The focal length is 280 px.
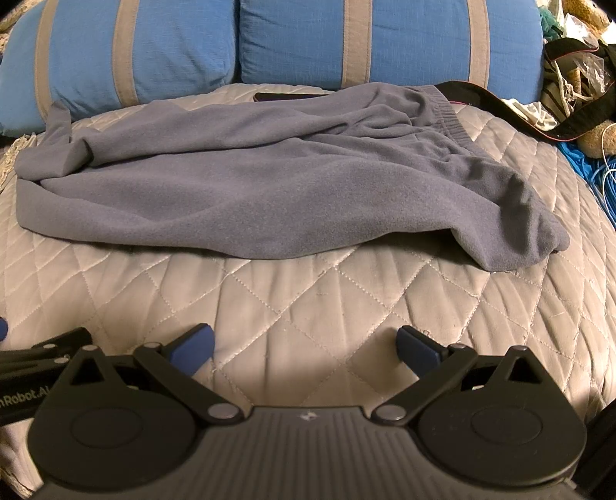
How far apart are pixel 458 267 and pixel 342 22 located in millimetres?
399

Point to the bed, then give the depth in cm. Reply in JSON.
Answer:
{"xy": [308, 300], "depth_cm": 16.0}

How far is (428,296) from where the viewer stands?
0.533ft

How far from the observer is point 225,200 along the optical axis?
0.192 metres

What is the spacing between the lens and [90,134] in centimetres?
21.2

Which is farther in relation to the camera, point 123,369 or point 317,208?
point 317,208

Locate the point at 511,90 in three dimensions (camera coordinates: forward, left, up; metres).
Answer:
(0.353, -0.378, 0.311)

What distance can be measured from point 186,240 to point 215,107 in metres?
0.178

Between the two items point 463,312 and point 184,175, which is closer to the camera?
point 463,312

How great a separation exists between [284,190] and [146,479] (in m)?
0.162

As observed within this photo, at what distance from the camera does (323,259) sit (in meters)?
0.178

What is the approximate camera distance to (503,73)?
0.336 metres

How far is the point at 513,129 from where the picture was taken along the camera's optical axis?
0.335 meters

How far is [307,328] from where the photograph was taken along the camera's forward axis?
150 mm

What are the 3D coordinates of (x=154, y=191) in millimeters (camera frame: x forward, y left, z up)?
(198, 118, 53)

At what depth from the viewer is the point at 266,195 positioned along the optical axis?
0.566 feet

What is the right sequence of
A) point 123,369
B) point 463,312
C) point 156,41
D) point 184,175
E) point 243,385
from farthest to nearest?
point 156,41, point 184,175, point 463,312, point 243,385, point 123,369

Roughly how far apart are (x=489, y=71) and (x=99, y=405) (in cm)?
59.6
